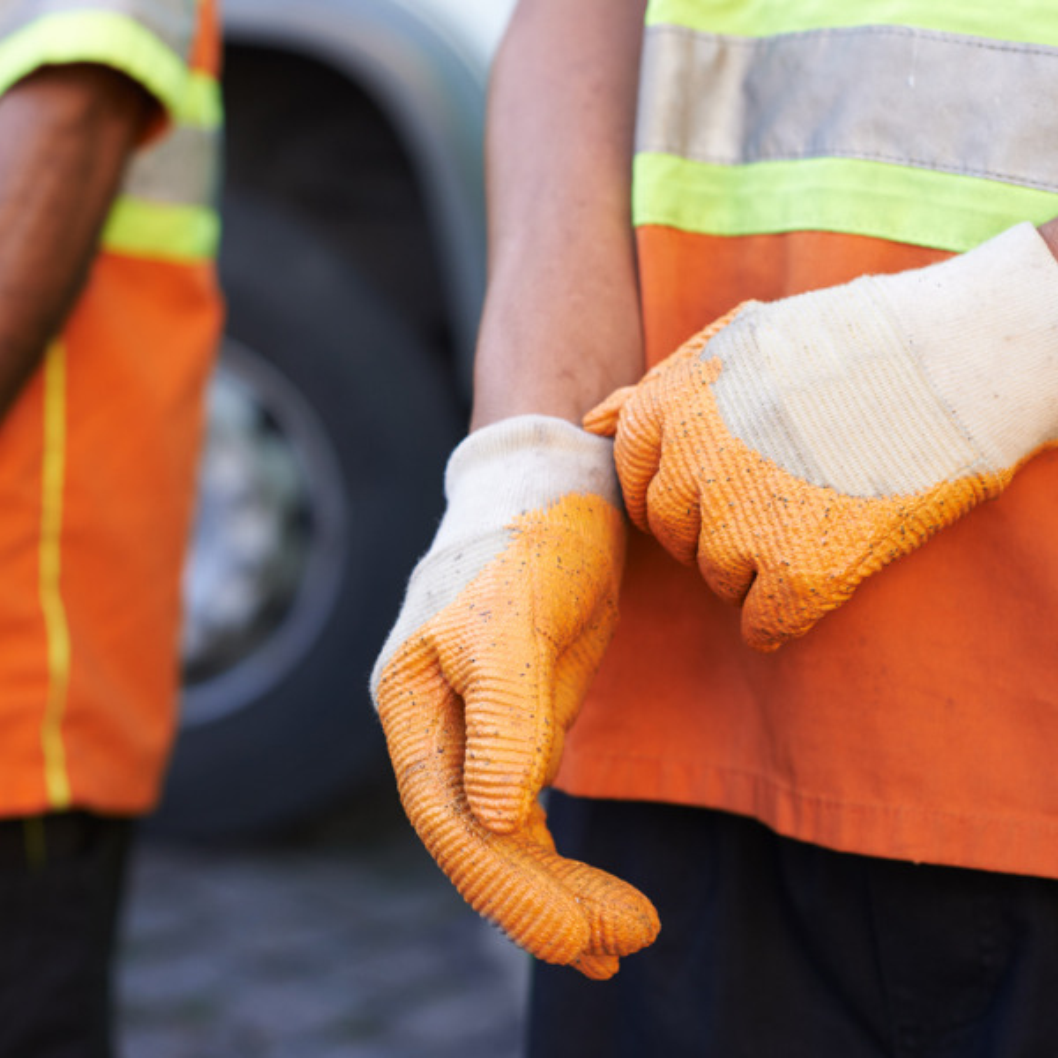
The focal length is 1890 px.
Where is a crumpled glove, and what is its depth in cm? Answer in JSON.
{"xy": [514, 681], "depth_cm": 77.6}
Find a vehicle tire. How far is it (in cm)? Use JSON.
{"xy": [325, 533], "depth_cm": 209.4}
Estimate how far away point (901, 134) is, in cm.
82.7
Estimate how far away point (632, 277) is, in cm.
90.2
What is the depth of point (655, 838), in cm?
91.7
